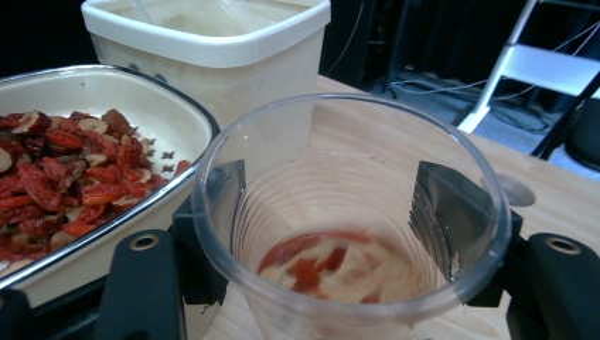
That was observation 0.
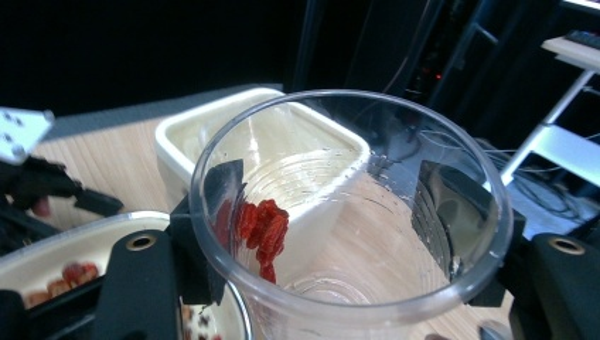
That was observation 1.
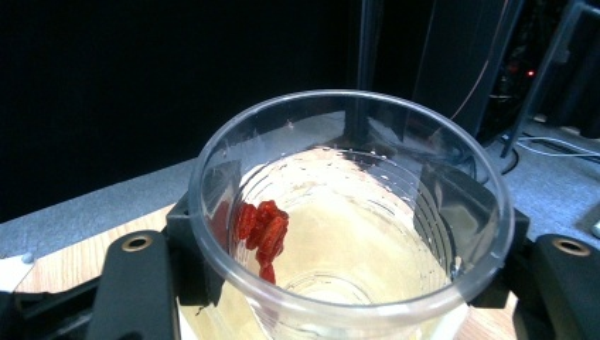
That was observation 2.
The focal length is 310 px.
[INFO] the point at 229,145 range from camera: 9 centimetres
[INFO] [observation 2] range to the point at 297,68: 128 centimetres
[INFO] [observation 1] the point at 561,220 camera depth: 150 centimetres
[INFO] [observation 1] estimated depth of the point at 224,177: 9 centimetres
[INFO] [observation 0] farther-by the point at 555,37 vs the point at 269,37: 127 centimetres
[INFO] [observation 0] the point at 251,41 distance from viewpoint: 19 centimetres
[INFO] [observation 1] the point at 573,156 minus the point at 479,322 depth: 101 centimetres
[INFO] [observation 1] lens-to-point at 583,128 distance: 149 centimetres
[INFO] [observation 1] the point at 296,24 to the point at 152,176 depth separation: 95 centimetres
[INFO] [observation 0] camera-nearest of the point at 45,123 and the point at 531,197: The point at 45,123
